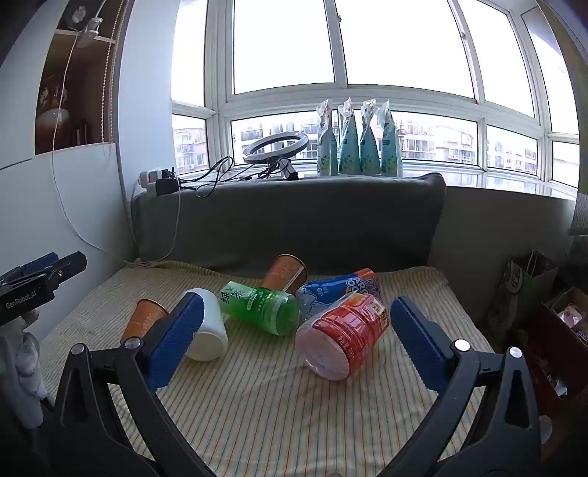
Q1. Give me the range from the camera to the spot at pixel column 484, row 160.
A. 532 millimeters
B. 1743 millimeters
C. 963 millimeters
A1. C

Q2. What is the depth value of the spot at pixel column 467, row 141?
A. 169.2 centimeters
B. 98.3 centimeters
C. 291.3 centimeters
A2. B

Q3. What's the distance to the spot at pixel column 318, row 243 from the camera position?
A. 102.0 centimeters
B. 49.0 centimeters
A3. B

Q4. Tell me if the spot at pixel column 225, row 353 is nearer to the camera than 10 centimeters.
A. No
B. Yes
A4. A

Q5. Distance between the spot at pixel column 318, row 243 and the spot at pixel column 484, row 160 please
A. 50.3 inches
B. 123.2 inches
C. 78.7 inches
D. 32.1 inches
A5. A

